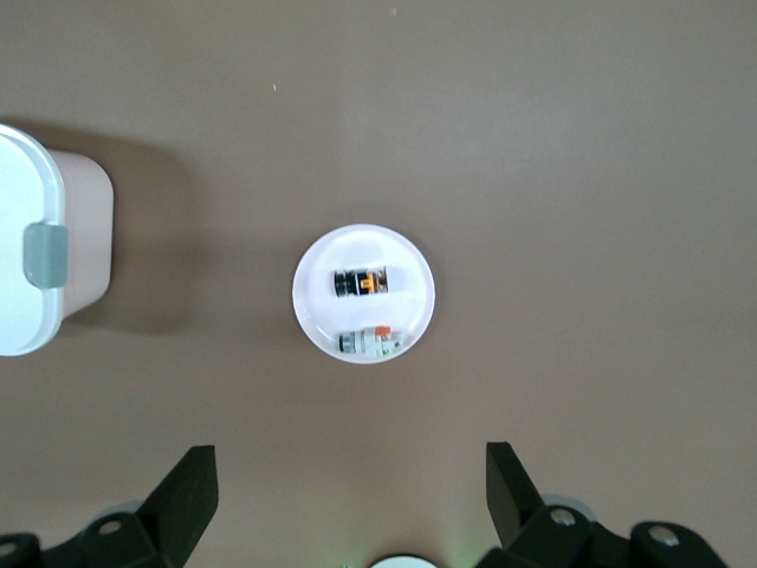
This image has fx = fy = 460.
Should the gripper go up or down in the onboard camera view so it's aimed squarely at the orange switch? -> Up.
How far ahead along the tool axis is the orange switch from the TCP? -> 413 millimeters.
